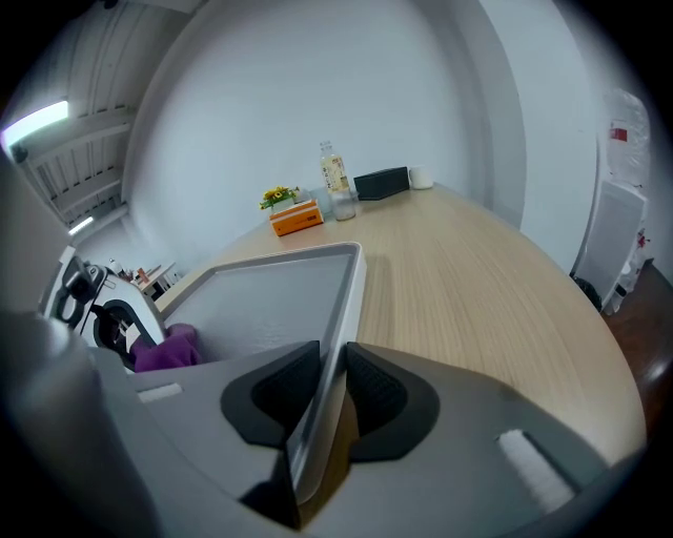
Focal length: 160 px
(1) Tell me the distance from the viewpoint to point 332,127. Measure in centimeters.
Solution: 63.0
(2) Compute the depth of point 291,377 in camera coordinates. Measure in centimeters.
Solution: 7.3
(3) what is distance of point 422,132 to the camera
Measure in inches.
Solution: 21.2
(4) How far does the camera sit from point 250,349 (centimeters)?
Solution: 13.4
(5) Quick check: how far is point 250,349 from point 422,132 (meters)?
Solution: 0.922
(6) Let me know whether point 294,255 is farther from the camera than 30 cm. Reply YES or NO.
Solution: NO
